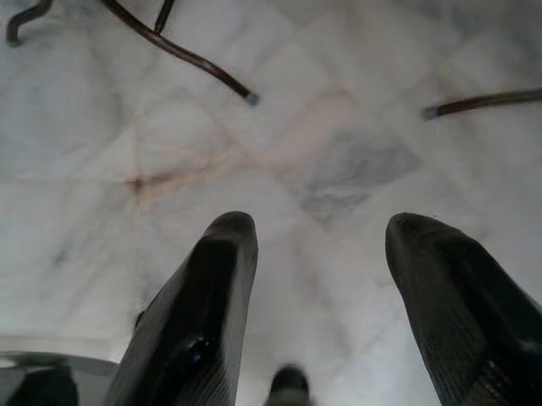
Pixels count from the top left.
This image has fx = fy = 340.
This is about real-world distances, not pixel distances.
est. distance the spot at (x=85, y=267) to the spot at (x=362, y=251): 55.5 cm
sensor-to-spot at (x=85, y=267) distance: 69.7 cm
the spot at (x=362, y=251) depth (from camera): 64.3 cm
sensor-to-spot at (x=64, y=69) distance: 84.9 cm
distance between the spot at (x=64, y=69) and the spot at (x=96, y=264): 50.5 cm
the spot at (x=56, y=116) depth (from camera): 83.0 cm
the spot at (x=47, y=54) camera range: 86.1 cm
